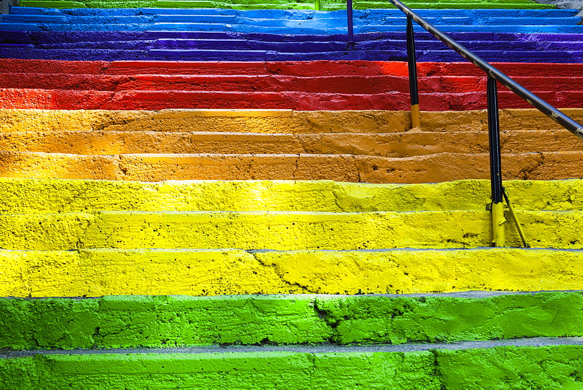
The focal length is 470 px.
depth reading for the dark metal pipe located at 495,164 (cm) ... 199
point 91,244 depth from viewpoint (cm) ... 192
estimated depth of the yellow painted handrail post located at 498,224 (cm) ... 197
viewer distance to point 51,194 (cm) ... 208
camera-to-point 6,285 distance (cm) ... 176
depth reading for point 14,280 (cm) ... 177
